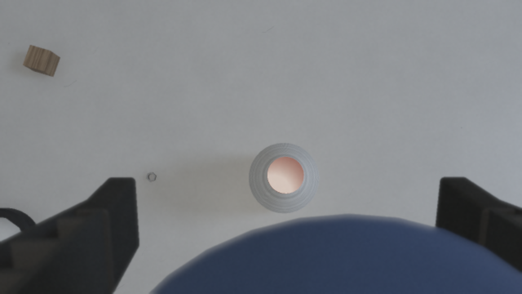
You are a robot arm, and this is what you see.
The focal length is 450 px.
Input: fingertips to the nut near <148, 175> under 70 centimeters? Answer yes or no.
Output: Yes.
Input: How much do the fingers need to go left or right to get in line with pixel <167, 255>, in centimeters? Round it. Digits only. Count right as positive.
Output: -10
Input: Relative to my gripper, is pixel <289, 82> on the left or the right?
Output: right
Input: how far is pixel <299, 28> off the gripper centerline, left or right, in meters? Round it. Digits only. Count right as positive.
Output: +0.05
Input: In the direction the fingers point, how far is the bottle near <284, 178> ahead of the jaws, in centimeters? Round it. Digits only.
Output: 23
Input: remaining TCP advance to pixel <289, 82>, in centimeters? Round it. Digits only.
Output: 40
